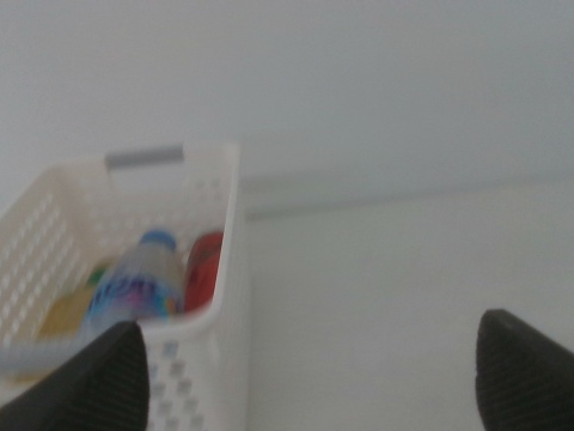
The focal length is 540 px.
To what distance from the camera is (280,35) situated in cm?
55.1

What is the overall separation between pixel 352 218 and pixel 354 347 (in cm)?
21.8

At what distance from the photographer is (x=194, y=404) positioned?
30.6 centimetres

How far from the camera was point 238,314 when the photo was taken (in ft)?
1.289

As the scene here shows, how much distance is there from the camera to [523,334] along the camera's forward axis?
0.102m

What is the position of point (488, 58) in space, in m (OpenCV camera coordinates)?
(0.215, -0.168, 0.579)

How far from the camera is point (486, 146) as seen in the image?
2.069ft

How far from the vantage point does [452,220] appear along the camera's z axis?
610 millimetres

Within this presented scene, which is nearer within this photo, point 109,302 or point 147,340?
point 147,340

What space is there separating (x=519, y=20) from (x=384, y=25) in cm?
14.2

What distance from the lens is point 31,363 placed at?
271 mm

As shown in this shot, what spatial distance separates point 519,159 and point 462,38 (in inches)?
6.62

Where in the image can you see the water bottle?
[134,287]

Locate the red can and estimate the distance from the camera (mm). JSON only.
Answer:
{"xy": [202, 266], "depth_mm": 447}

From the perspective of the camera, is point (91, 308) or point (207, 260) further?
point (207, 260)

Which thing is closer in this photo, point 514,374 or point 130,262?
point 514,374

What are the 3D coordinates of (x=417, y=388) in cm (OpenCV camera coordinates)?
(9.9, 13.1, 40.9)

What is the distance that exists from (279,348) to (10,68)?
15.13 inches

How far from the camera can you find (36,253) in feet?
1.521
